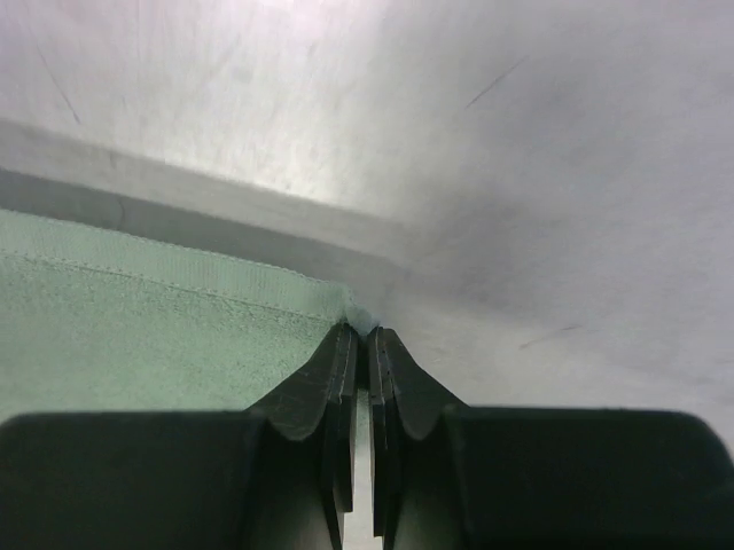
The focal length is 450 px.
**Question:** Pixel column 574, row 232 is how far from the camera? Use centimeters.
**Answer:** Its depth is about 16.1 cm.

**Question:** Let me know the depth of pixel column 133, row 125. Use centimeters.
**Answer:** 15.9 cm, roughly.

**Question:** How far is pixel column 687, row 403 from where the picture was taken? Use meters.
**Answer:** It's about 0.190 m away.

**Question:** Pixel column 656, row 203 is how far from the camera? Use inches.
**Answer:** Roughly 6.1 in from the viewpoint.

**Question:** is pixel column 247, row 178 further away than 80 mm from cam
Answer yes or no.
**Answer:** Yes

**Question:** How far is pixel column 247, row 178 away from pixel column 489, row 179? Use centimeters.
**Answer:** It comes to 8.6 cm.

